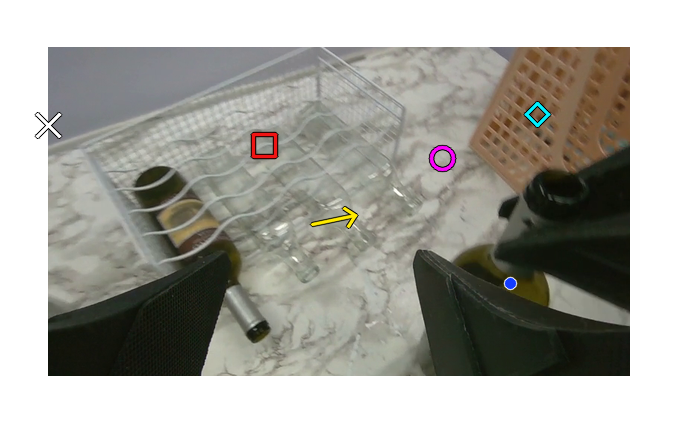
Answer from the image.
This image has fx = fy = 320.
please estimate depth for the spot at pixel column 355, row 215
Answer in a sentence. It's about 0.519m away.
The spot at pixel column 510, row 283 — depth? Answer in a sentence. The depth is 0.202m.
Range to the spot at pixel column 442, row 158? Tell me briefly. Estimated at 0.591m.
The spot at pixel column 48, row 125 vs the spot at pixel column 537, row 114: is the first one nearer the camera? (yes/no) no
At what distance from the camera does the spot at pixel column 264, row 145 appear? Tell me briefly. Around 0.593m.
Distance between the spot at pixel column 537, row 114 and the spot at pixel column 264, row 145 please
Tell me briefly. About 0.444m, straight-line.
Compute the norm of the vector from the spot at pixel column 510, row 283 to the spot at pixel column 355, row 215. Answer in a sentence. My estimate is 0.329m.
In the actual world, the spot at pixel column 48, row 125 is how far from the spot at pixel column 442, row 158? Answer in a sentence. My estimate is 0.715m.
